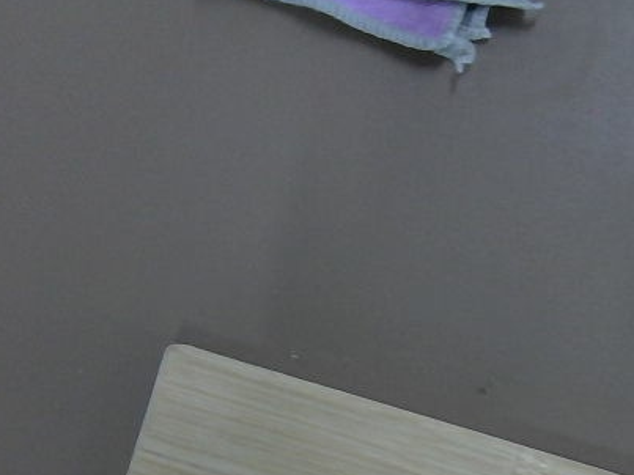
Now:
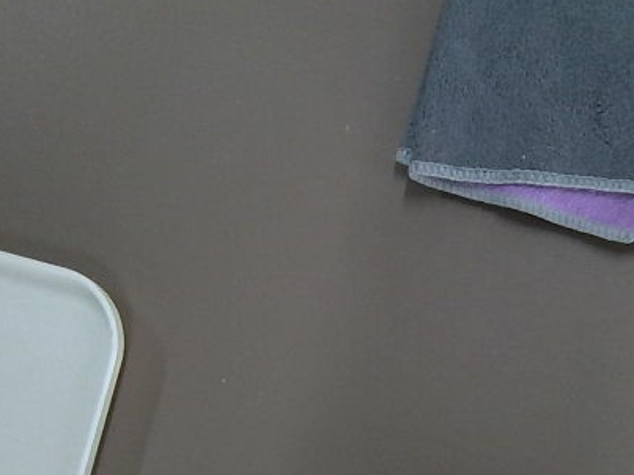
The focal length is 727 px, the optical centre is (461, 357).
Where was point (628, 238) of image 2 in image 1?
[426, 45]
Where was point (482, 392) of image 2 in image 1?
[270, 206]
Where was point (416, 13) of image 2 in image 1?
out of view
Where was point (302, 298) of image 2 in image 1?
[78, 98]
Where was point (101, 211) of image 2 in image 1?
out of view
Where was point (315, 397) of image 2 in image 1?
[88, 206]
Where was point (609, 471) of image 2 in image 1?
[400, 291]
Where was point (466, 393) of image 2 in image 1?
[253, 207]
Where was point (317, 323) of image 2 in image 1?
[93, 126]
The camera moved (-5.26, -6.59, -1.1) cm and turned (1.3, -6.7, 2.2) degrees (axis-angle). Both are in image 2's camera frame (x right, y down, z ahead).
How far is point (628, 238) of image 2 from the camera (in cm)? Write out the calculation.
Match in image 1: (426, 45)
Lens distortion: small
Without the rotation = (426, 45) rotated by (-1.3, 6.7, -2.2) degrees = (499, 64)
Disparity in y = 64 - 238 = -174 px
Pixels from centre = 64 - 357 = -293 px
Depth = (focal length × move down - pixels from centre × move ahead) / disparity = (727 × (-6.59) - (-293) × (-1.1)) / (-174) = (-4790.93 - 322.3) / (-174) = -5113.23 / (-174) = 29.4 cm
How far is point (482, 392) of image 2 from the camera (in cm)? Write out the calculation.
Match in image 1: (270, 206)
Lens distortion: small
Without the rotation = (270, 206) rotated by (-1.3, 6.7, -2.2) degrees = (354, 232)
Disparity in y = 232 - 392 = -160 px
Pixels from centre = 232 - 357 = -125 px
Depth = (focal length × move down - pixels from centre × move ahead) / disparity = (727 × (-6.59) - (-125) × (-1.1)) / (-160) = (-4790.93 - 137.5) / (-160) = -4928.43 / (-160) = 30.8 cm
